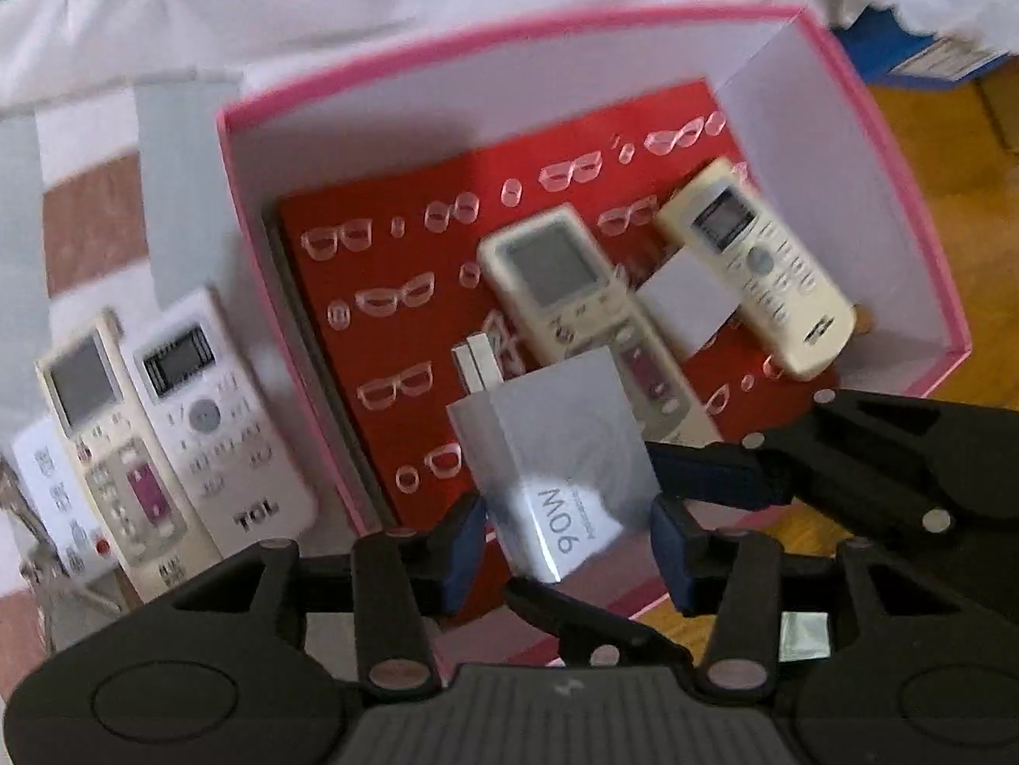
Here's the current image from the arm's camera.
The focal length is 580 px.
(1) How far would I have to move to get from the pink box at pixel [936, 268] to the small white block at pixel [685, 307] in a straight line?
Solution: I'd say 0.137 metres.
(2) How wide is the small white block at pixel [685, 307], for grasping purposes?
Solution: Probably around 0.041 metres.
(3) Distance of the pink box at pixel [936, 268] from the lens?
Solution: It's roughly 0.249 metres from the lens.
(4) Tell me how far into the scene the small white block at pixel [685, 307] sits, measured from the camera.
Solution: 0.269 metres from the camera.
